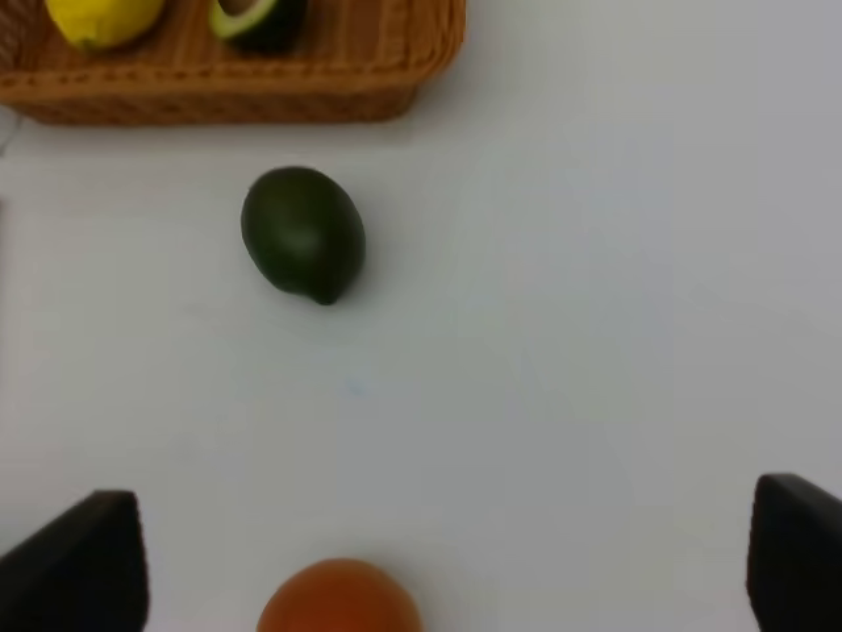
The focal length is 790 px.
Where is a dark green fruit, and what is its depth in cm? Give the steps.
Position in the image: (304, 233)
Edges: (242, 210), (365, 254)
Span in pixels = √((365 − 242)² + (254 − 210)²) = 131 px
Real span ≈ 6.6 cm
Depth = focal length × real span / span in pixels = 790 × 6.6 / 131 = 39.8 cm
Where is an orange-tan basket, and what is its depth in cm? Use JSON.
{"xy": [238, 96], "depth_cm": 45.0}
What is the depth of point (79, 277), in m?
0.45
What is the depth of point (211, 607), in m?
0.37
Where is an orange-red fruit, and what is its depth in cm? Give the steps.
Position in the image: (340, 602)
Edges: (272, 595), (409, 595)
Span in pixels = 409 − 272 = 137 px
Real span ≈ 5.6 cm
Depth = focal length × real span / span in pixels = 790 × 5.6 / 137 = 32.3 cm
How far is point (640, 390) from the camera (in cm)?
40.2
